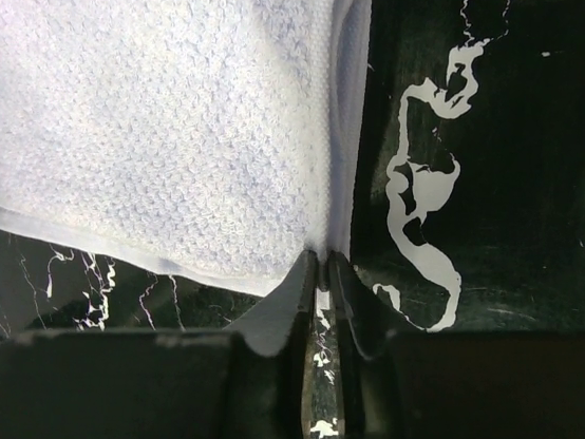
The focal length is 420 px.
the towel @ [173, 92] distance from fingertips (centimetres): 8
